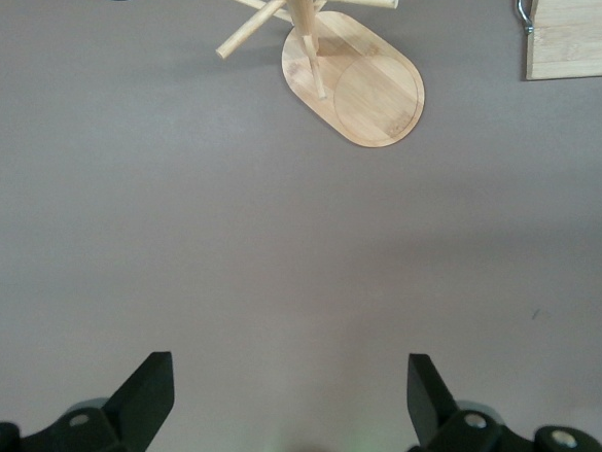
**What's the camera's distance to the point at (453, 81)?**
about 0.562m

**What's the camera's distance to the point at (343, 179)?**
about 0.601m

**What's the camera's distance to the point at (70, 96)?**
about 0.603m

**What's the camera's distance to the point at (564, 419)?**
about 0.655m

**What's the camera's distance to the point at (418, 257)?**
about 0.616m

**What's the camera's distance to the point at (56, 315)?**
about 0.677m

